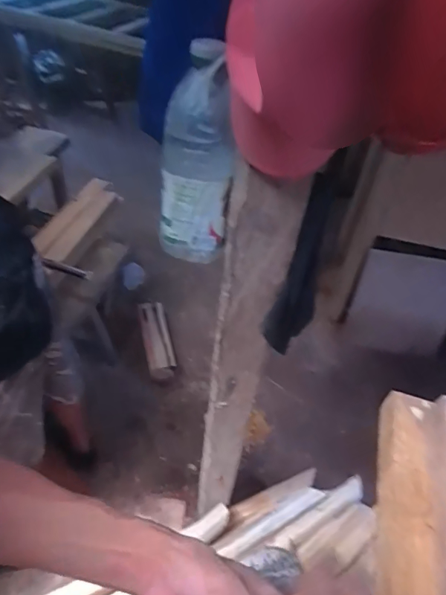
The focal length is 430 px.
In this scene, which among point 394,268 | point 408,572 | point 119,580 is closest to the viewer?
point 119,580

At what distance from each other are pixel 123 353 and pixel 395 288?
124.0cm

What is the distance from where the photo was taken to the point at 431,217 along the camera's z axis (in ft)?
5.351

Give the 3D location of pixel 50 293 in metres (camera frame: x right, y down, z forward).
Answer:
(-0.363, -0.009, 0.898)

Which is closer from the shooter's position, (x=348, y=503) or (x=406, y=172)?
(x=348, y=503)

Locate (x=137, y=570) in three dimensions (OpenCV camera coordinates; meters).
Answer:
(-0.069, 0.219, 0.343)

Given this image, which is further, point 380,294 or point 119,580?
point 380,294

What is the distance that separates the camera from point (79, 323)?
1.674 meters

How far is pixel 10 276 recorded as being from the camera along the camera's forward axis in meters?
0.787

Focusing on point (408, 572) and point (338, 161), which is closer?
point (408, 572)

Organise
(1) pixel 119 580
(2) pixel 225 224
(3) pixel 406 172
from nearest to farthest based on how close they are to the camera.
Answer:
(1) pixel 119 580 → (2) pixel 225 224 → (3) pixel 406 172

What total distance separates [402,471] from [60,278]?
138.9cm

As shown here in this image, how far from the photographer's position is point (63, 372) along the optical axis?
1082 mm

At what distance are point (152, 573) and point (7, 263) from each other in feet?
2.217

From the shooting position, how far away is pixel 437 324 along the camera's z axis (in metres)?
1.912

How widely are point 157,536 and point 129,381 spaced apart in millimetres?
1501

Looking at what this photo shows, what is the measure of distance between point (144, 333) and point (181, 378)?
0.953ft

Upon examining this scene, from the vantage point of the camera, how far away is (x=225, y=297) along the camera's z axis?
2.116 feet

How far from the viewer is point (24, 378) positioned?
862 millimetres

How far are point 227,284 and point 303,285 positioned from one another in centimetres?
11.5

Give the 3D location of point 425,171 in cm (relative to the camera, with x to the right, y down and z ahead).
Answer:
(69.1, -43.0, 145.5)

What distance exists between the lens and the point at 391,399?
556 mm

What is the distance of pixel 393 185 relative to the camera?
4.934ft
